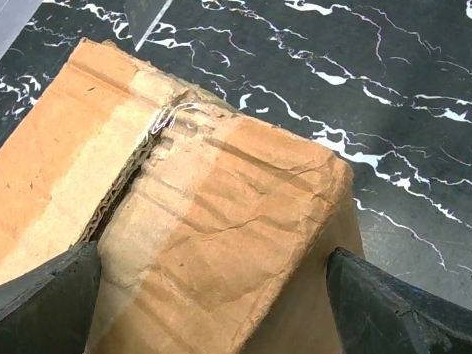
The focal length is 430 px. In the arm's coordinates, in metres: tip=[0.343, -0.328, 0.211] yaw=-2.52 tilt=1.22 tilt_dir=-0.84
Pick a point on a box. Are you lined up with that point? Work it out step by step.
Box: pixel (210, 196)
Where the gripper would land if lowered straight down: (212, 256)
Error right in the picture ≈ 0.005 m
Error up in the picture ≈ 0.015 m
Picture right, in the arm's axes = (cos(yaw), sin(yaw)) = (cos(-2.52), sin(-2.52)) = (-0.813, -0.582)
Picture up, in the arm's axes = (-sin(yaw), cos(yaw)) = (0.582, -0.813)
Move = error right · picture right + error up · picture up = 0.005 · (-0.813, -0.582) + 0.015 · (0.582, -0.813) = (0.005, -0.015) m
Goal = tip + move = (0.343, -0.328) + (0.005, -0.015) = (0.348, -0.343) m
Length of the move = √(0.005² + (-0.015)²) = 0.016 m
Lined up (within 0.02 m)? 0.016 < 0.02, so yes
